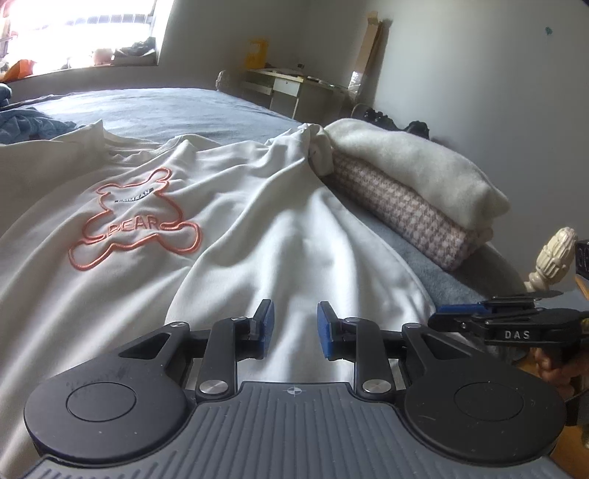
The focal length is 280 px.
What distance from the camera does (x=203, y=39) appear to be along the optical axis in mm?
1586

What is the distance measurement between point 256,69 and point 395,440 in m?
2.271

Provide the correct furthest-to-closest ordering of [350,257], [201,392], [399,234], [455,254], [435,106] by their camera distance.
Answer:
[435,106]
[399,234]
[455,254]
[350,257]
[201,392]

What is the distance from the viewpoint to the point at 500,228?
1.227 meters

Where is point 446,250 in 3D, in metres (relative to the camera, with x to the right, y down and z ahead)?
(0.189, 0.009, 0.312)

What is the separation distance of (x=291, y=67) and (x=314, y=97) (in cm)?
68.4

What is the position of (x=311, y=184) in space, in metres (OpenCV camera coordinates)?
(0.021, -0.080, 0.367)

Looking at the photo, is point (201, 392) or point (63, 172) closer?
point (201, 392)

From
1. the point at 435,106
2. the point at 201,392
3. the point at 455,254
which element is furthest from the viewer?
the point at 435,106

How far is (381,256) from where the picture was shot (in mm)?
271

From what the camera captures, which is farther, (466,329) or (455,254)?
(455,254)

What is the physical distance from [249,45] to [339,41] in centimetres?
71.9

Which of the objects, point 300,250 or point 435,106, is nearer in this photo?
point 300,250

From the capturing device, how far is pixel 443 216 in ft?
1.056

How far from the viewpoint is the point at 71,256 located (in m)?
0.175

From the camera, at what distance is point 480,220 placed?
293 millimetres

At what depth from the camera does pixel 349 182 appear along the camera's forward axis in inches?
16.09

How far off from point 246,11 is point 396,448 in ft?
8.102

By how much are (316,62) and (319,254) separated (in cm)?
224.1

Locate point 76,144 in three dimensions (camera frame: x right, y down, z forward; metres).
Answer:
(-0.318, -0.143, 0.287)

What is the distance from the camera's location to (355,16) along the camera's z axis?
1.541 metres

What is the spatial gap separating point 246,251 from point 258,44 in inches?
83.87

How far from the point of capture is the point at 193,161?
1.229ft
